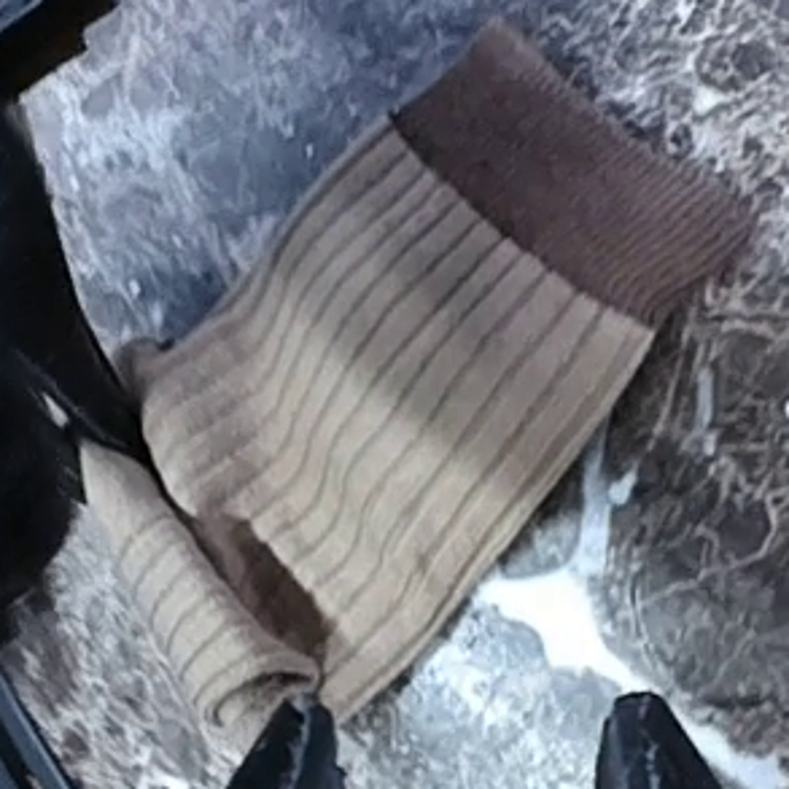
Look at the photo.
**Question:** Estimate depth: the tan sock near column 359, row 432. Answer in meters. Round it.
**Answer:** 0.16 meters

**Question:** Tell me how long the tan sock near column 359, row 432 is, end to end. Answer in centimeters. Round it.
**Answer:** 13 centimeters

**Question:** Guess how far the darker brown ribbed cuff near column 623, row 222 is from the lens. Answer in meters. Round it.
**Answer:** 0.16 meters

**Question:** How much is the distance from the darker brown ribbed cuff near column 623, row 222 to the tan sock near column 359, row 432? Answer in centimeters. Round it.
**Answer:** 6 centimeters

